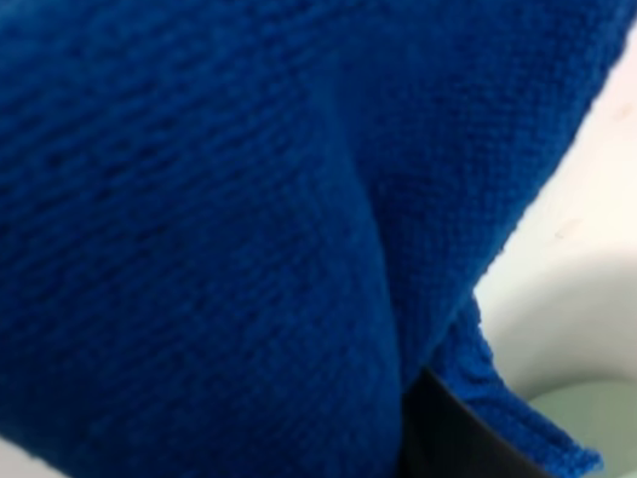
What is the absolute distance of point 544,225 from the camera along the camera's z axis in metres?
0.21

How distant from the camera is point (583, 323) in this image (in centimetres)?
22.5

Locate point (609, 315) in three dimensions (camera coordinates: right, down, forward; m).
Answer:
(0.088, 0.023, 0.225)

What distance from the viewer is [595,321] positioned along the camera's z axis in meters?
0.23

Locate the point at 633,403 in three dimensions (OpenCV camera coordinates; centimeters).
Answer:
(10.0, 5.2, 23.6)

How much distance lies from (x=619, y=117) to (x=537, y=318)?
0.06m

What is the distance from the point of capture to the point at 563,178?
20.7 centimetres

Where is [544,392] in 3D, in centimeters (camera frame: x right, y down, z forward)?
(7.0, 4.8, 23.1)

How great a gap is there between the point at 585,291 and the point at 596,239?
0.02 m

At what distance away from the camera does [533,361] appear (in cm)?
22.7

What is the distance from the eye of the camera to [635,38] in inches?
7.63

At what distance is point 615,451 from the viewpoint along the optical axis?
241 mm

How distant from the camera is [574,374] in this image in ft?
0.75

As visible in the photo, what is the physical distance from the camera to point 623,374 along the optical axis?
0.763 ft
